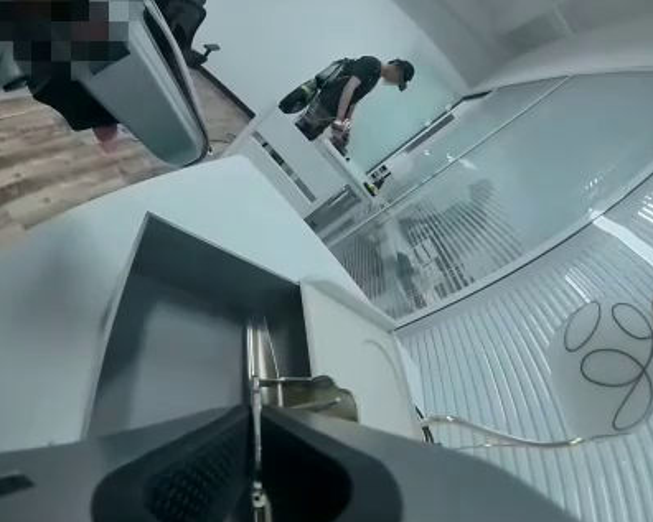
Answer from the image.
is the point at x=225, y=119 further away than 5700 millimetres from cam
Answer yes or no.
no

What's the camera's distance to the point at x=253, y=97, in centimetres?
308.8 centimetres, roughly.

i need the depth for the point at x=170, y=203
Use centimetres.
About 19.9 centimetres.

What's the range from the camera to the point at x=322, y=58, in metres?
Maybe 2.862 metres.

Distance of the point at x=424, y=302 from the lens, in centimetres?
Around 80.8 centimetres.

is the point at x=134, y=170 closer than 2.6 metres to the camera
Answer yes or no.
yes

